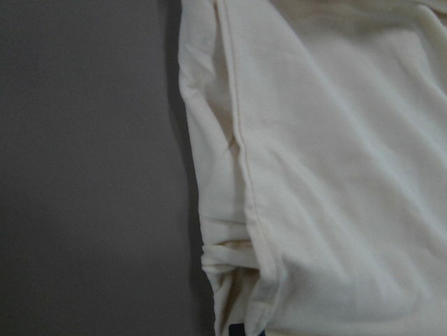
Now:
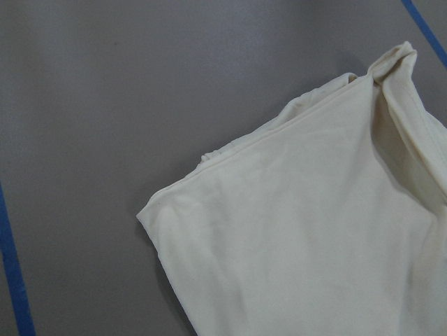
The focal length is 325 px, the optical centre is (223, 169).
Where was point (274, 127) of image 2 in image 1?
out of view
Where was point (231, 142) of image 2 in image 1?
out of view
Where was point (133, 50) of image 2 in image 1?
out of view
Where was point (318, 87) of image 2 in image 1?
out of view
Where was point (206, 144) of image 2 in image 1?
out of view
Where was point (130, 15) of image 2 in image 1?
out of view
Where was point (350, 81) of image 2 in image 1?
out of view
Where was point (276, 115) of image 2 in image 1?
out of view
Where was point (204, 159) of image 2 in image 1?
out of view
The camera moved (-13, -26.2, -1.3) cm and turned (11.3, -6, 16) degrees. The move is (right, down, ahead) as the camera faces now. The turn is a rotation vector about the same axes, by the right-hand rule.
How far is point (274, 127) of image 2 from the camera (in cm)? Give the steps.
Same point in image 1: out of view, so can't triangulate
Depth by eye ≈ 26.8 cm
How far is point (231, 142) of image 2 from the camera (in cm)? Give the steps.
Same point in image 1: out of view, so can't triangulate
Depth by eye ≈ 26.2 cm
